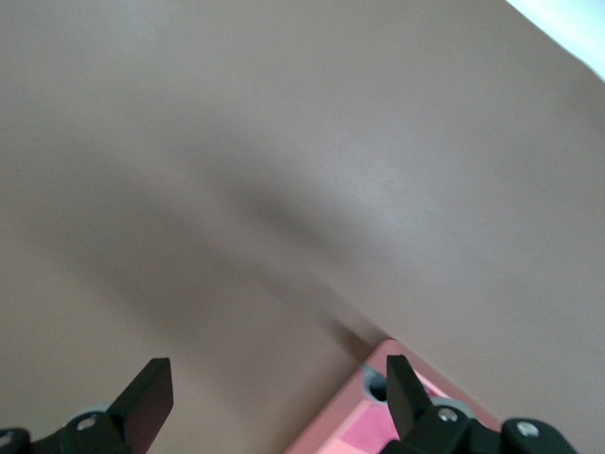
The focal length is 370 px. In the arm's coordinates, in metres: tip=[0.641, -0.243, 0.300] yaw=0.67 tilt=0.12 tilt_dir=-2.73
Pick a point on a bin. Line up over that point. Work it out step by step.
Bin: at (373, 412)
Spot straight below the gripper: (321, 254)
Offset right in the image ≈ 0.066 m
Offset up in the image ≈ -0.197 m
Image right, in the arm's axes = (cos(yaw), sin(yaw)) = (cos(0.67), sin(0.67)) = (0.784, 0.621)
Image up, in the arm's axes = (-sin(yaw), cos(yaw)) = (-0.621, 0.784)
Move = offset right × image right + offset up × image up = 0.066 × (0.784, 0.621) + (-0.197) × (-0.621, 0.784) = (0.174, -0.113) m
Target = tip + move = (0.641, -0.243) + (0.174, -0.113) = (0.815, -0.356) m
Length of the move = √(0.174² + (-0.113)²) = 0.207 m
Lined up to begin with (within 0.02 m)? 0.207 ≥ 0.02, so no
